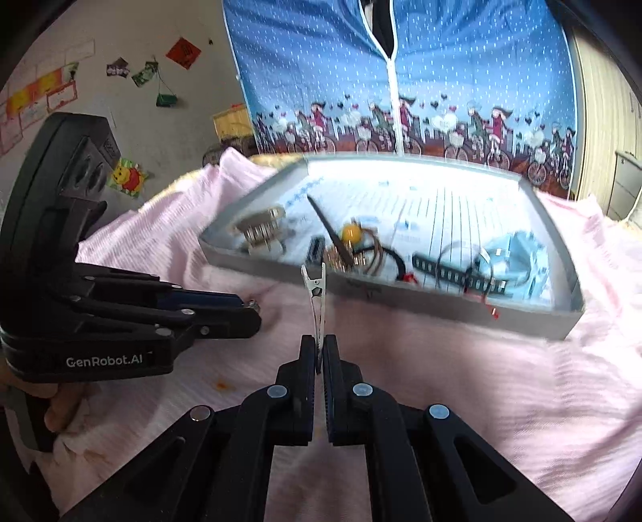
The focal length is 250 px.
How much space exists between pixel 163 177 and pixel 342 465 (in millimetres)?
2349

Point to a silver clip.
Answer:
(315, 297)

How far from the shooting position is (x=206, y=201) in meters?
0.358

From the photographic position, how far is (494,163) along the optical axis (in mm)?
664

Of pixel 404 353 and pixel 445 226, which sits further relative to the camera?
pixel 445 226

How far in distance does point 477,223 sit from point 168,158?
2336mm

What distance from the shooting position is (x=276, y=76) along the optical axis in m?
0.827

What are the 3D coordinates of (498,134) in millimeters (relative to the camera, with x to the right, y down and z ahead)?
(642, -515, 581)

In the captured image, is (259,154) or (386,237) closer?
(386,237)

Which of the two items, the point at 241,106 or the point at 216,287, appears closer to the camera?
the point at 216,287

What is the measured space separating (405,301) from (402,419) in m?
0.100

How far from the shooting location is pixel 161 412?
0.097 metres

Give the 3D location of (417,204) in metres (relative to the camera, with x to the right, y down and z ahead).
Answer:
(0.115, -0.087, 0.259)

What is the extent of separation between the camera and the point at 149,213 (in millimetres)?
326

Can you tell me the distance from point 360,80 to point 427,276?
92.5 cm

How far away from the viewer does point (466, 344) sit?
0.127 metres

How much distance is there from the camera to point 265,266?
19.8cm

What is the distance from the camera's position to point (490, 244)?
190 millimetres
